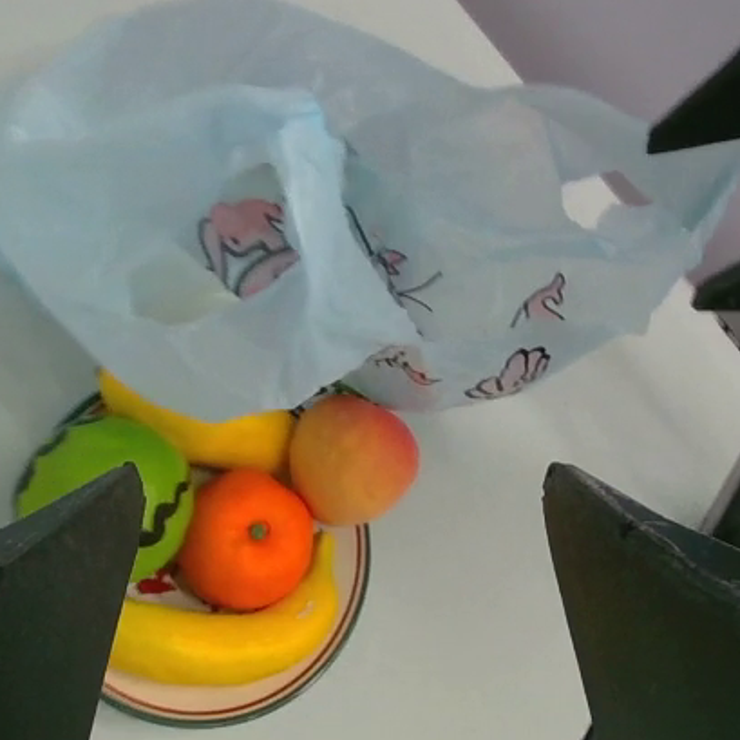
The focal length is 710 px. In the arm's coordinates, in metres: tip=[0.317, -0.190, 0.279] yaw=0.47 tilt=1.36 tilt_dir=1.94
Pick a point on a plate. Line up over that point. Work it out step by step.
Plate: pixel (288, 681)
Where the gripper would land: (113, 627)
Gap right in the picture ≈ 0.088 m
Gap up in the picture ≈ -0.025 m
Picture right, in the arm's axes = (cos(yaw), sin(yaw)) = (cos(0.47), sin(0.47)) = (0.892, 0.453)
Picture up, in the arm's axes = (-sin(yaw), cos(yaw)) = (-0.453, 0.892)
Move = gap right × picture right + gap up × picture up = 0.088 × (0.892, 0.453) + (-0.025) × (-0.453, 0.892) = (0.090, 0.018) m
New position = tip + move = (0.317, -0.190) + (0.090, 0.018) = (0.407, -0.172) m
Length of the move = √(0.090² + 0.018²) = 0.092 m
Lined up already (within 0.02 m)? 0.092 ≥ 0.02, so no
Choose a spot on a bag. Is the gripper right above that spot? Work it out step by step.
Bag: pixel (306, 232)
Where the gripper would land: (113, 627)
Gap right in the picture ≈ 0.006 m
Gap up in the picture ≈ 0.089 m
Picture right, in the arm's axes = (cos(yaw), sin(yaw)) = (cos(0.47), sin(0.47)) = (0.892, 0.453)
Picture up, in the arm's axes = (-sin(yaw), cos(yaw)) = (-0.453, 0.892)
Move = gap right × picture right + gap up × picture up = 0.006 × (0.892, 0.453) + 0.089 × (-0.453, 0.892) = (-0.035, 0.082) m
New position = tip + move = (0.317, -0.190) + (-0.035, 0.082) = (0.282, -0.108) m
Length of the move = √((-0.035)² + 0.082²) = 0.089 m
Lined up (within 0.02 m)? 0.089 ≥ 0.02, so no
